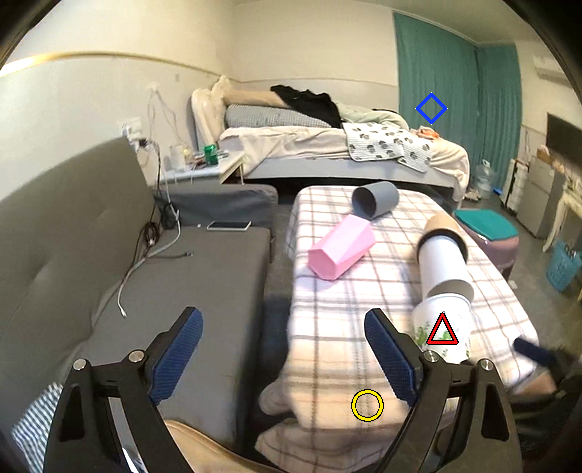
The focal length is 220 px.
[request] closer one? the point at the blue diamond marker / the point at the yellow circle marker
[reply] the point at the yellow circle marker
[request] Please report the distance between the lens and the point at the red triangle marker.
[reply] about 15.8 cm
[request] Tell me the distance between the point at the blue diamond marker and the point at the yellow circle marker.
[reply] about 359.2 cm
